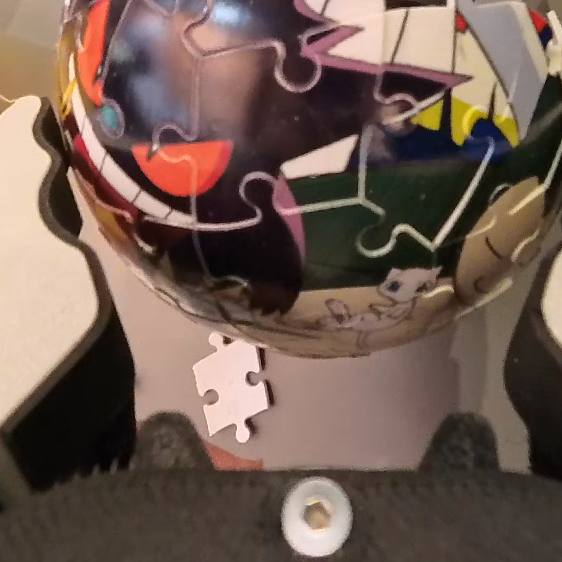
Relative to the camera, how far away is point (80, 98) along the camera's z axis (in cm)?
9.6

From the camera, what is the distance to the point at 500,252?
0.099 m

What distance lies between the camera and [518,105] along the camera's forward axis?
0.083 m

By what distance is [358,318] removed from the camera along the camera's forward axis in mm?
102

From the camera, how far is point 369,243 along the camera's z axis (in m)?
0.089

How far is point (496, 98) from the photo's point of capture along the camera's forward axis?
0.081 metres

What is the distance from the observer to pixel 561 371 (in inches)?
2.67
